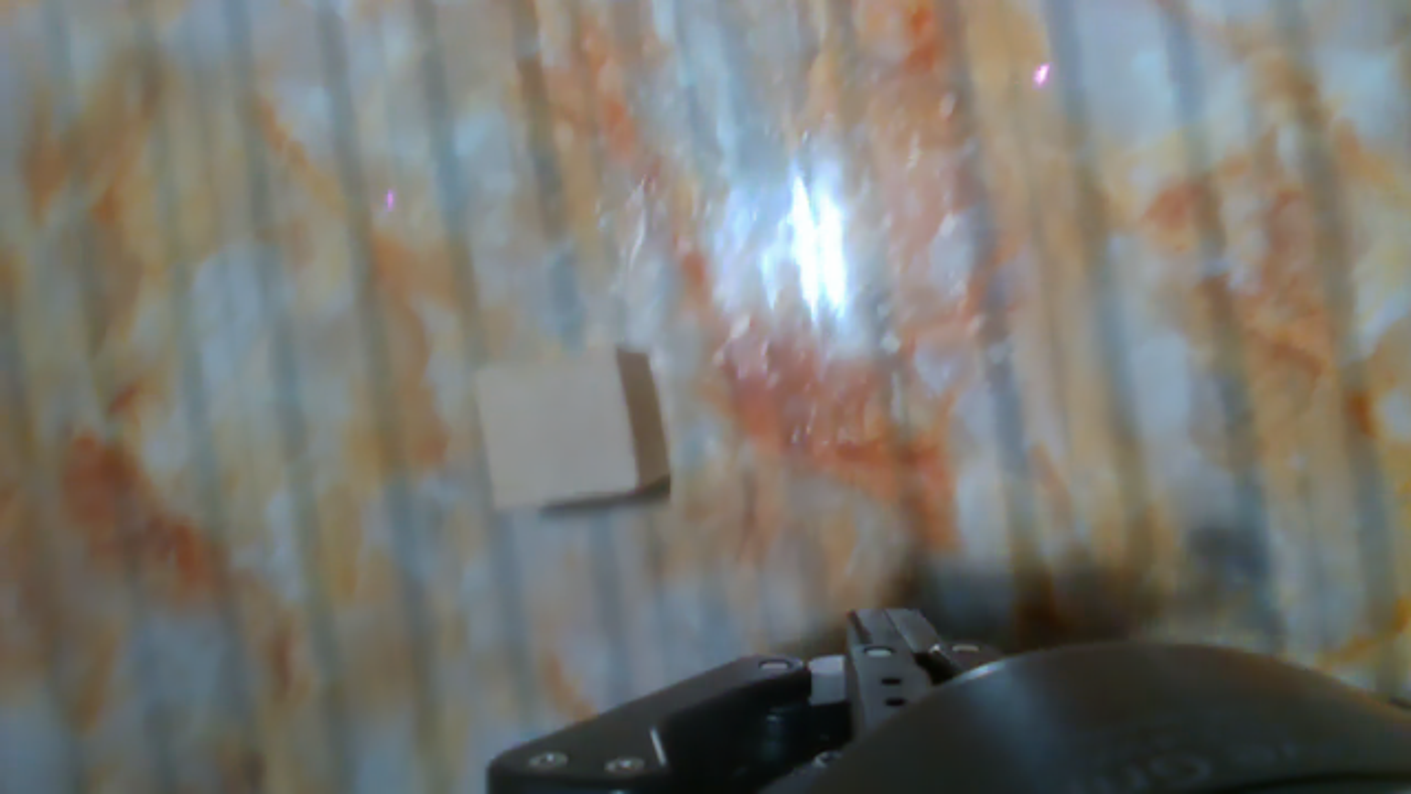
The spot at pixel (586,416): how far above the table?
6 centimeters
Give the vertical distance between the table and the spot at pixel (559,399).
6 centimeters
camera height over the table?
43 centimeters
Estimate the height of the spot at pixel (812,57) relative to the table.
0 centimeters
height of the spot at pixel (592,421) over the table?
6 centimeters
